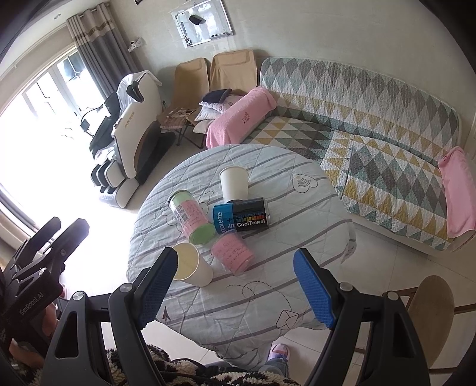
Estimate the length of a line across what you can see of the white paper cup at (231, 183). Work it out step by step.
Real size ≈ 6.2 cm
Endpoints: (221, 186), (247, 181)
Size in pixels = √((247 − 221)² + (186 − 181)²) = 26 px
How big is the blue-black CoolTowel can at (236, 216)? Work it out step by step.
Real size ≈ 11.0 cm
Endpoints: (213, 219), (268, 212)
Size in pixels = √((268 − 213)² + (219 − 212)²) = 55 px
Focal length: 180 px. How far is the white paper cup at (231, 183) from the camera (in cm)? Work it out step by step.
Distance = focal length × real size / size in pixels = 180 × 6.2 / 26 = 42.9 cm
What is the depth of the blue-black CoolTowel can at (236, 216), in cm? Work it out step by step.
Distance = focal length × real size / size in pixels = 180 × 11.0 / 55 = 36.0 cm
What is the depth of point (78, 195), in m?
2.039
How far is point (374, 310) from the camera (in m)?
0.056
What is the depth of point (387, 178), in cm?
71.7
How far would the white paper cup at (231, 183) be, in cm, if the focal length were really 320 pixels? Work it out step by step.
Distance = focal length × real size / size in pixels = 320 × 6.2 / 26 = 76.3 cm
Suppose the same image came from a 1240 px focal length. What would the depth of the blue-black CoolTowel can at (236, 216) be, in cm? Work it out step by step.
Distance = focal length × real size / size in pixels = 1240 × 11.0 / 55 = 248.0 cm
